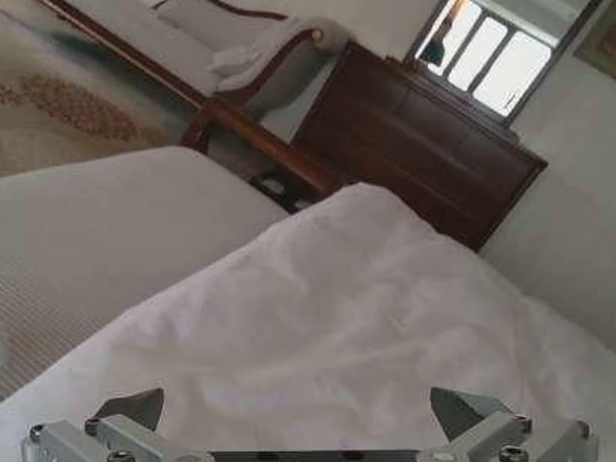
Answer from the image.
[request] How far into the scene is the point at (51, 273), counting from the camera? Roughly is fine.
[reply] 0.87 m, roughly.
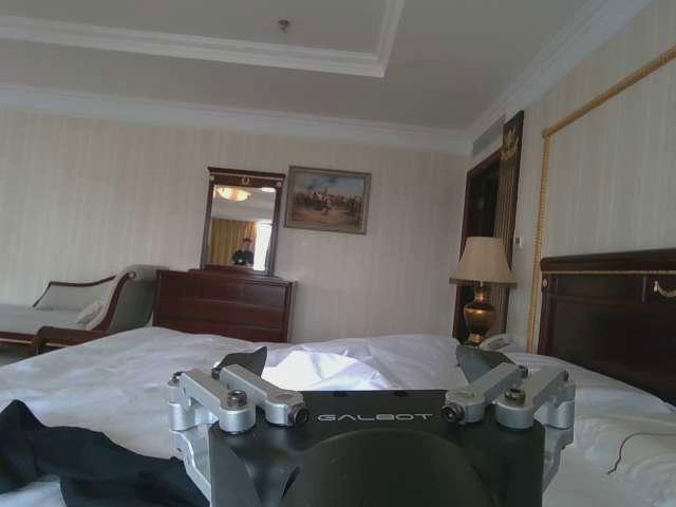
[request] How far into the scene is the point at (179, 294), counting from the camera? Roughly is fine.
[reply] 3.53 m, roughly.
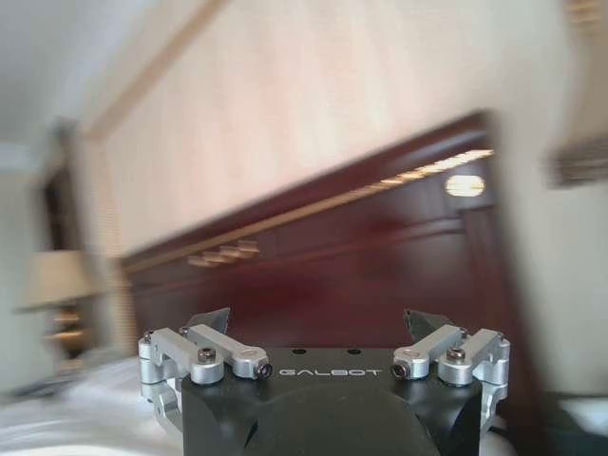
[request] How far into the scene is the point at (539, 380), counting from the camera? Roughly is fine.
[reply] 0.79 m, roughly.
